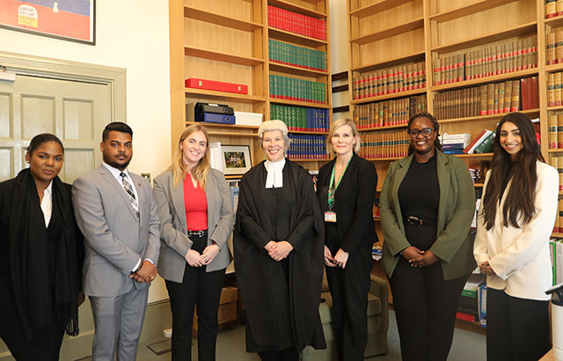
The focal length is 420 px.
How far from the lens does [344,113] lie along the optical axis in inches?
182

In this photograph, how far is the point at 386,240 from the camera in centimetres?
245

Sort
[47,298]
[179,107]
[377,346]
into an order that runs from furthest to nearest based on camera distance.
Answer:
1. [179,107]
2. [377,346]
3. [47,298]

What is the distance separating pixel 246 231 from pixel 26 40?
2.06m

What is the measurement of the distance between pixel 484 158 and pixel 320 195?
1779 mm

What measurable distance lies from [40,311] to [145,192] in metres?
0.75

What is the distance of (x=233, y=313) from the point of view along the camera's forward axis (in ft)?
11.7

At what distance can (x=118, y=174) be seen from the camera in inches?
86.4

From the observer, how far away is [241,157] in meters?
4.08

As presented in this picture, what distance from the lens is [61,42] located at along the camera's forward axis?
3.02 meters

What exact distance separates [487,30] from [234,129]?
244cm

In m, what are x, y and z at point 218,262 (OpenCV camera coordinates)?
(-0.37, 0.49, 2.46)

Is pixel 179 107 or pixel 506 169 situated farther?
pixel 179 107

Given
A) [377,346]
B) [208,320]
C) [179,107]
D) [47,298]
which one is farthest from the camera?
[179,107]

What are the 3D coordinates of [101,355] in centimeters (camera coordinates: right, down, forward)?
(-90, 87, 207)

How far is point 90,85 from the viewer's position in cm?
316

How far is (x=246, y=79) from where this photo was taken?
4.24 metres

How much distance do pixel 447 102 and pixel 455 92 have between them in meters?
0.10

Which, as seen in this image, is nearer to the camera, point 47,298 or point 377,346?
point 47,298

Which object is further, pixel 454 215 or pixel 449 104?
pixel 449 104

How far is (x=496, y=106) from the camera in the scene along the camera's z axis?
11.0ft

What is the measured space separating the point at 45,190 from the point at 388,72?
3189 mm

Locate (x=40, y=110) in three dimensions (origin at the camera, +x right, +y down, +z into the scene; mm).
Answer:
(-1714, -498, 2963)
